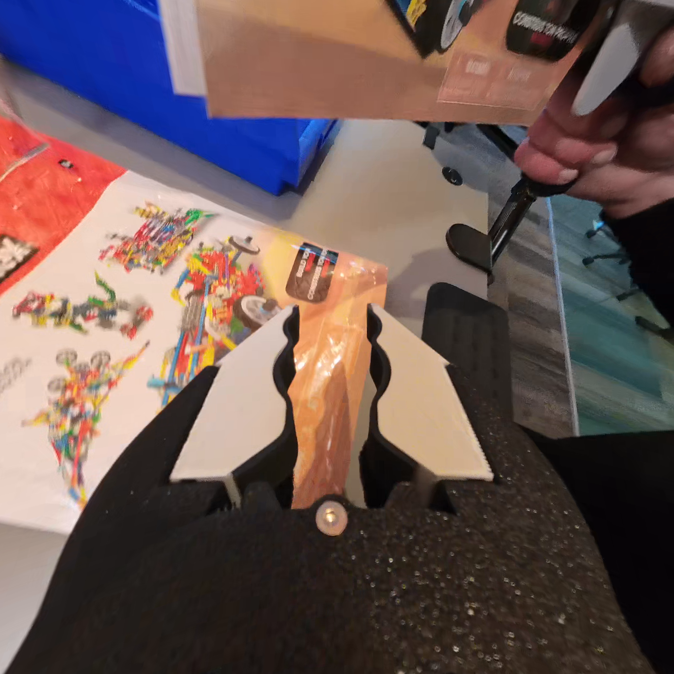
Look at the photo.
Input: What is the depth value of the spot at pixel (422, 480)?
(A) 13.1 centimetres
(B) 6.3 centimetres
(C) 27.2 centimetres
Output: (B)
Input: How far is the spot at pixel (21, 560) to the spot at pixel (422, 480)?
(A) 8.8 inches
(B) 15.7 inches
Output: (A)
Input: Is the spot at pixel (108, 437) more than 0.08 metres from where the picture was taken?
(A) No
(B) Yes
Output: (B)
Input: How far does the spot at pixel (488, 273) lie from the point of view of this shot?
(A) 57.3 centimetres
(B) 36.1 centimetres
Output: (B)
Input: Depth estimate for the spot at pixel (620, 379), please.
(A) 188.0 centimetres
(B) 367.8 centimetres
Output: (A)
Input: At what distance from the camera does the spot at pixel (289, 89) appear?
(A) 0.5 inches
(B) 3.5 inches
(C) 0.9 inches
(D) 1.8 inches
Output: (B)
